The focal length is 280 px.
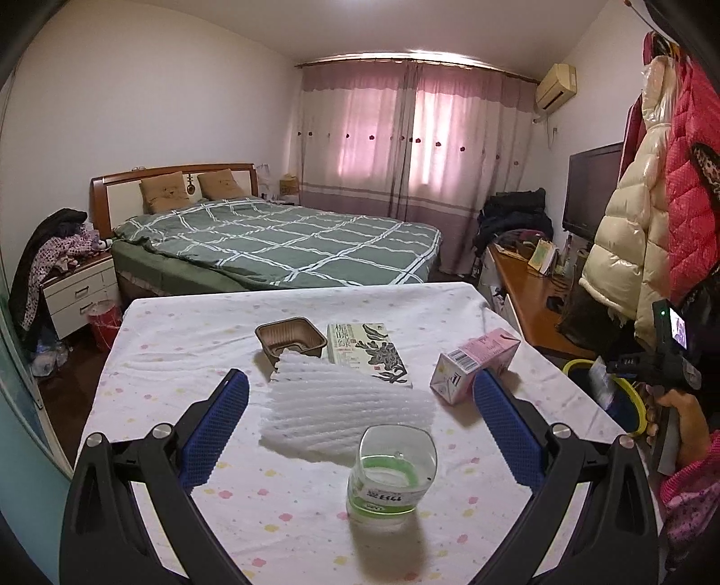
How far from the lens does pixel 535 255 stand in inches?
64.01

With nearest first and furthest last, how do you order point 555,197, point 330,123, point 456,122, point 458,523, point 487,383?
point 487,383 → point 458,523 → point 555,197 → point 456,122 → point 330,123

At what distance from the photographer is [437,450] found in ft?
0.718

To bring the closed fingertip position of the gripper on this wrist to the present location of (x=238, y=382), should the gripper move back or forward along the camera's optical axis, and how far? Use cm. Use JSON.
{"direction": "back", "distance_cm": 3.4}

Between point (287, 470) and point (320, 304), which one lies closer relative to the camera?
point (287, 470)

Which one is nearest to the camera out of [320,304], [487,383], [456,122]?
[487,383]

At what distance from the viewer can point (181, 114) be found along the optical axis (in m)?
1.710

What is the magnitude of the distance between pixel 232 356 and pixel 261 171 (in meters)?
3.229

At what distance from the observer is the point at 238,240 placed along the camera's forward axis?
1.420 m

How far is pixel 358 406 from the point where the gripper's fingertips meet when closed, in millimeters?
107

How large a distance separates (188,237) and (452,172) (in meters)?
2.662

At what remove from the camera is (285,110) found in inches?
116.22

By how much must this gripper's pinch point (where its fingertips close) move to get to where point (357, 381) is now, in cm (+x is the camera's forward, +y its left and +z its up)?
(10.3, 0.0, -3.9)

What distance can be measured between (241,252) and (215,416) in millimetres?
1255

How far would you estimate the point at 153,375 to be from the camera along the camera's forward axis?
24.2cm

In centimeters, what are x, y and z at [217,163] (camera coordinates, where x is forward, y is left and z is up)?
(234.2, 144.1, 137.6)

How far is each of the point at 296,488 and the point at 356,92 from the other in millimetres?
3671

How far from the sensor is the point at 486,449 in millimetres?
217

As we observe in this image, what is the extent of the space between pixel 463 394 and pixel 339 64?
3881 mm

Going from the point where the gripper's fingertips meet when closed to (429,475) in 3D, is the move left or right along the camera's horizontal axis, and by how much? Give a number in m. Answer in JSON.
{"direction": "right", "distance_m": 0.041}

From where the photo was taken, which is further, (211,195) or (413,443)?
(211,195)

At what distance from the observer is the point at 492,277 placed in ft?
5.606

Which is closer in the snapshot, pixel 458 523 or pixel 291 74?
pixel 458 523

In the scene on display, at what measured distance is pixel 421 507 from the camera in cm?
16.5

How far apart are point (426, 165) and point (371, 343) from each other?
3032 mm

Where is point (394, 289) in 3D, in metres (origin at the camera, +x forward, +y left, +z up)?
(0.486, -0.065, 0.014)

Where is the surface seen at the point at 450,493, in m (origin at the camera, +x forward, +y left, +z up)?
(0.175, -0.076, -0.161)
